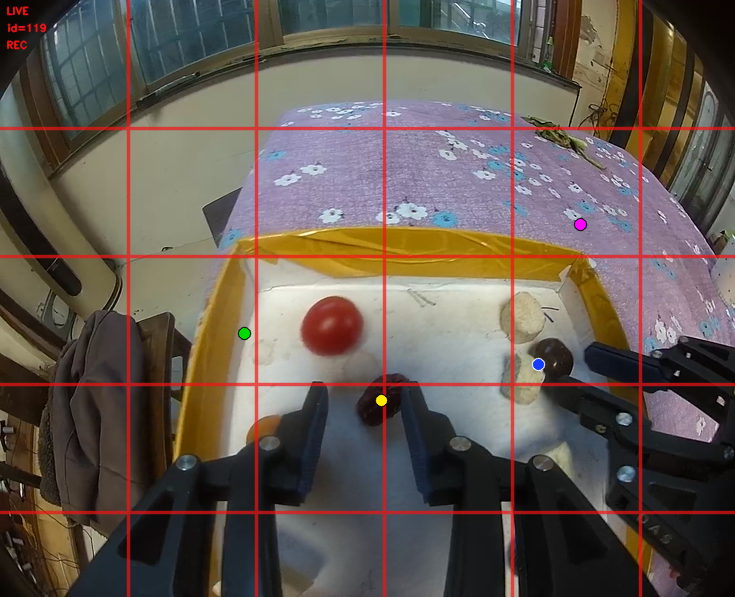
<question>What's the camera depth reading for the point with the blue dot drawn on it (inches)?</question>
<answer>approx. 4.9 in</answer>
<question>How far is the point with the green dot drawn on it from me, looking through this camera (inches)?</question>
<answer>approx. 6.1 in</answer>
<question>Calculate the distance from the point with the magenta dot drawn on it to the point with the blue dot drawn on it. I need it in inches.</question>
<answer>approx. 8.3 in</answer>
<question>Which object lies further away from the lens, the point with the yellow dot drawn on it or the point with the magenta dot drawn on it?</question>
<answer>the point with the magenta dot drawn on it</answer>
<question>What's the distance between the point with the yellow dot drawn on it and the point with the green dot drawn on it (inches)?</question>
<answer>approx. 3.4 in</answer>
